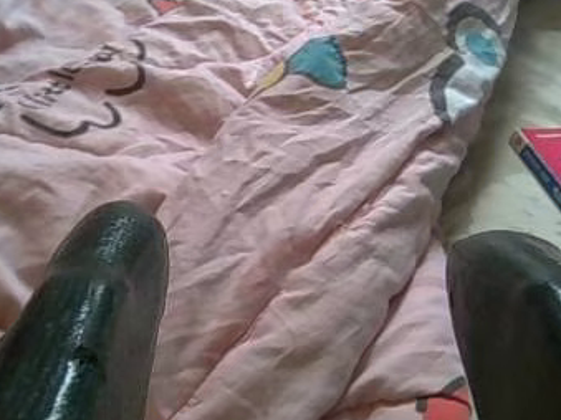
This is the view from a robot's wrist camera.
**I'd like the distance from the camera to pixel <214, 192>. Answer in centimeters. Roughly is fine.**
Roughly 32 cm

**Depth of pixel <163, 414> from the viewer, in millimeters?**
Roughly 246 mm

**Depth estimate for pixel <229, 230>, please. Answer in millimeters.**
Roughly 300 mm

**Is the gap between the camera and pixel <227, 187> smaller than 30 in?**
Yes

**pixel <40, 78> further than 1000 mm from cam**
No

